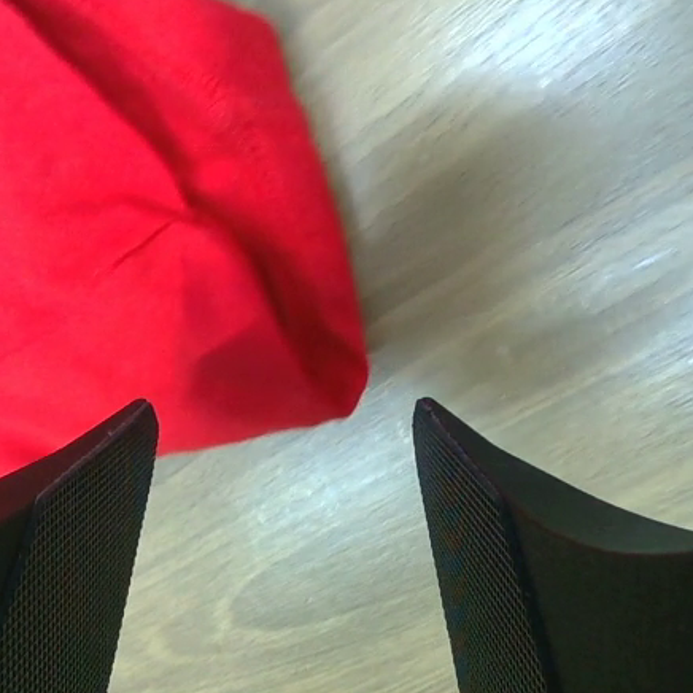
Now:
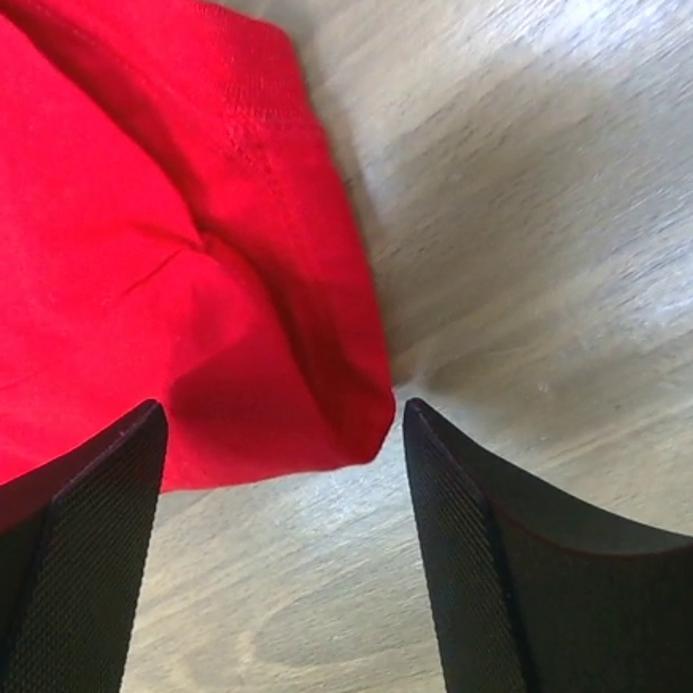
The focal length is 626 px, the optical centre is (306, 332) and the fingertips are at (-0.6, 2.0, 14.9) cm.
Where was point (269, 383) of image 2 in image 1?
[254, 347]
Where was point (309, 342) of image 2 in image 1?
[290, 310]
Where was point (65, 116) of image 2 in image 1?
[61, 97]
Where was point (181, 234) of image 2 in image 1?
[171, 208]
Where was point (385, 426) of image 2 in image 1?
[360, 387]
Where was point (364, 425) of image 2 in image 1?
[342, 386]
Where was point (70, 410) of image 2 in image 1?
[62, 379]
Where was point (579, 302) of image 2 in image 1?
[534, 271]
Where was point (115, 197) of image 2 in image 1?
[107, 174]
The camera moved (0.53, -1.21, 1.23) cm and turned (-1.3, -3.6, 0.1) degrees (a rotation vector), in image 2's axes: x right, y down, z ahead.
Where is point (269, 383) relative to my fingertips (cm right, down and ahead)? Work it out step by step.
In image 1: (254, 347)
Lens distortion: small
With the camera's turn undone = (254, 347) rotated by (1.3, 3.6, -0.1) degrees = (293, 333)
Shift in y = 333 − 383 = -50 px
Pixels from centre = 333 − 332 = 1 px
Depth = (focal length × move down − pixels from centre × move ahead) ÷ shift = (626 × (-1.21) − 1 × 1.23) ÷ (-50) = (-757.46 − 1.23) ÷ (-50) = -758.69 ÷ (-50) = 15.2 cm
Right of the camera = (x − centre x) × depth ÷ focal length = (269 − 306) × 15.2 ÷ 626 = -0.9 cm
Down from the camera = (y − centre y) × depth ÷ focal length = (383 − 332) × 15.2 ÷ 626 = 1.2 cm
From the fingertips = (right, down, depth) − fingertips = (-0.9, 1.2, 15.2) − (-0.6, 2.0, 14.9) = (-0.3, -0.8, 0.3) cm
If I closed now, would that point be between the fingertips? maybe
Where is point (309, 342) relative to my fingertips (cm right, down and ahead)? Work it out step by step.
In image 1: (290, 310)
Lens distortion: small
With the camera's turn undone = (290, 310) rotated by (1.3, 3.6, -0.1) degrees = (329, 296)
Shift in y = 296 − 342 = -46 px
Pixels from centre = 296 − 332 = -36 px
Depth = (focal length × move down − pixels from centre × move ahead) ÷ shift = (626 × (-1.21) − (-36) × 1.23) ÷ (-46) = (-757.46 − (-44.28)) ÷ (-46) = -713.18 ÷ (-46) = 15.5 cm
Right of the camera = (x − centre x) × depth ÷ focal length = (309 − 306) × 15.5 ÷ 626 = 0.1 cm
Down from the camera = (y − centre y) × depth ÷ focal length = (342 − 332) × 15.5 ÷ 626 = 0.2 cm
From the fingertips = (right, down, depth) − fingertips = (0.1, 0.2, 15.5) − (-0.6, 2.0, 14.9) = (0.7, -1.8, 0.6) cm
If I closed now, would that point be between the fingertips? no
